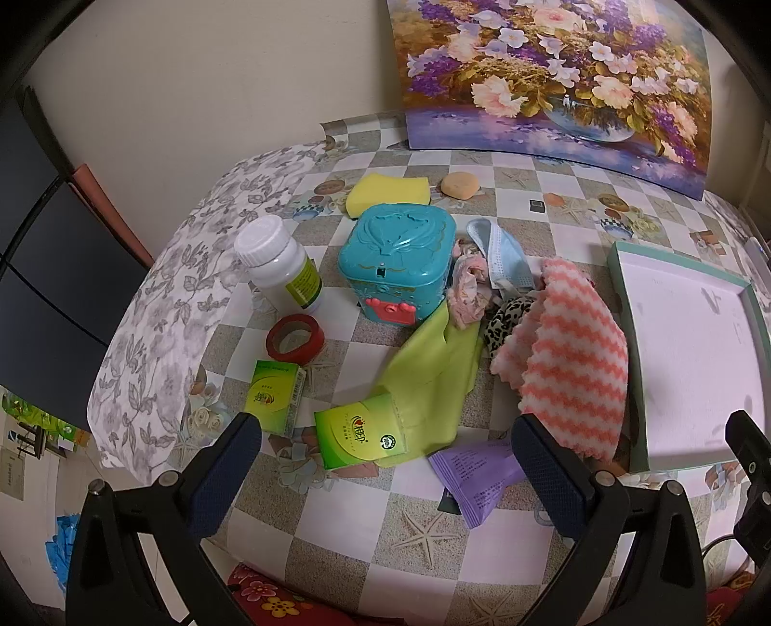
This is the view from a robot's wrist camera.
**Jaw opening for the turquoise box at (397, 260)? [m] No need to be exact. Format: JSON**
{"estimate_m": 0.08}

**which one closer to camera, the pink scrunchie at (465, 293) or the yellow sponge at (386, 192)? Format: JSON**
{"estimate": "pink scrunchie"}

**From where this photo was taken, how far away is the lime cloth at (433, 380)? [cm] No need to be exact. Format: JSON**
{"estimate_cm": 24}

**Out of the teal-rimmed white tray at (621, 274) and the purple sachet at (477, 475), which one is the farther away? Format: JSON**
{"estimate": "teal-rimmed white tray"}

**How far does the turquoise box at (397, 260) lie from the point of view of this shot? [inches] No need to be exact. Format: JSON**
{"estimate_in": 8}

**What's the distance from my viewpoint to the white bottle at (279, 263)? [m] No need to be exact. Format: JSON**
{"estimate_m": 0.24}

